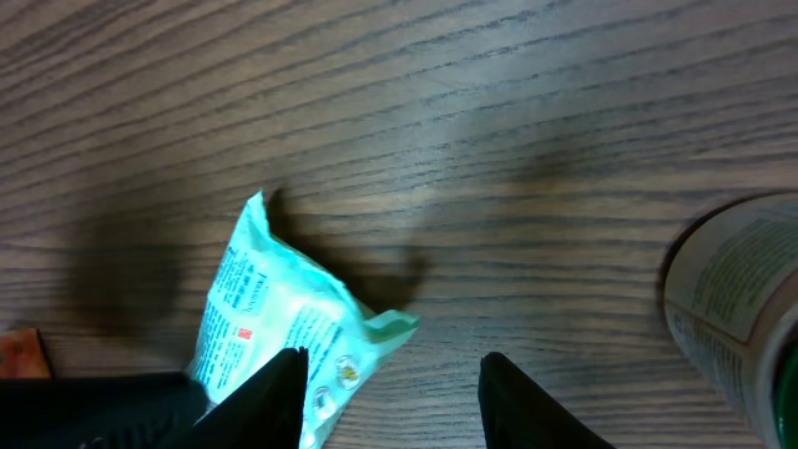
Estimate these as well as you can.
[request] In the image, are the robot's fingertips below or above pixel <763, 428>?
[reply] Above.
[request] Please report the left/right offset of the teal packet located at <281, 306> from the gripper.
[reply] 4.1 centimetres left.
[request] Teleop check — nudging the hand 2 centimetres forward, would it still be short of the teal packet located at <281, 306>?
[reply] Yes.
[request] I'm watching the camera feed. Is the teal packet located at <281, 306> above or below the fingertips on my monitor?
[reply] Above.
